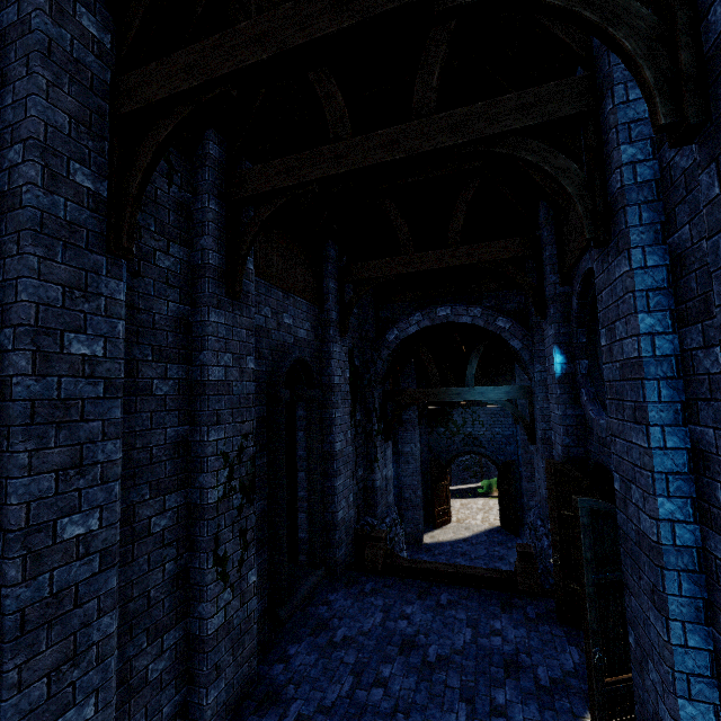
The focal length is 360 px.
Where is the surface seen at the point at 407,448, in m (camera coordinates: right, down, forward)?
(2.16, 4.08, 16.64)

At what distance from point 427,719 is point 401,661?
0.96m

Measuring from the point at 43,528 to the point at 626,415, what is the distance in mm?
4936

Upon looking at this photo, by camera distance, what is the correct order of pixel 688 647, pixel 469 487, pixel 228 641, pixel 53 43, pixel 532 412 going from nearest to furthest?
pixel 688 647 → pixel 53 43 → pixel 228 641 → pixel 532 412 → pixel 469 487

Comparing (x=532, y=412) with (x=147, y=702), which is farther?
(x=532, y=412)

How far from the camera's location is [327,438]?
26.2 ft

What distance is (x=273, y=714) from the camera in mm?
4461

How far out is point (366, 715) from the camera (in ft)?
14.4

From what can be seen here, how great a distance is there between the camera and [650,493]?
293 centimetres

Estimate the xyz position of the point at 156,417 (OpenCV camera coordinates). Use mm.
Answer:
(-2295, 639, 4047)

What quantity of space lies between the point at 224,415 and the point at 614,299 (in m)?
4.54

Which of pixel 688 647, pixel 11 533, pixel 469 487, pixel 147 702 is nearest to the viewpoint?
pixel 11 533

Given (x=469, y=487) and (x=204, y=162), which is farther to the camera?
(x=469, y=487)

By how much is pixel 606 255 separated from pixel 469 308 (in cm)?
670

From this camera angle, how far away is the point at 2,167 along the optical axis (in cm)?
293

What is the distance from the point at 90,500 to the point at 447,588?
664 centimetres

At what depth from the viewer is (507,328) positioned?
9828 mm

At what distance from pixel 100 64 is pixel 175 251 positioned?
1.79m

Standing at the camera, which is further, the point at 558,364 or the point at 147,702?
the point at 558,364

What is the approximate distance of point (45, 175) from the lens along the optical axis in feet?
9.50

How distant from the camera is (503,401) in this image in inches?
418

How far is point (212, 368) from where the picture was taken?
4.52 m

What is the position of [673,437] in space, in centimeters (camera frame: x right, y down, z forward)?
(249, 62, 288)
